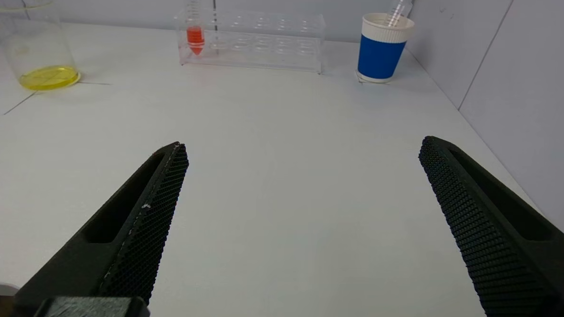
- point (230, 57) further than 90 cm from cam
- No.
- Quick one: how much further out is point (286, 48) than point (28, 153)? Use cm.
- 24.4 cm.
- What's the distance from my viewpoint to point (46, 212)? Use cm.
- 26.1 cm.
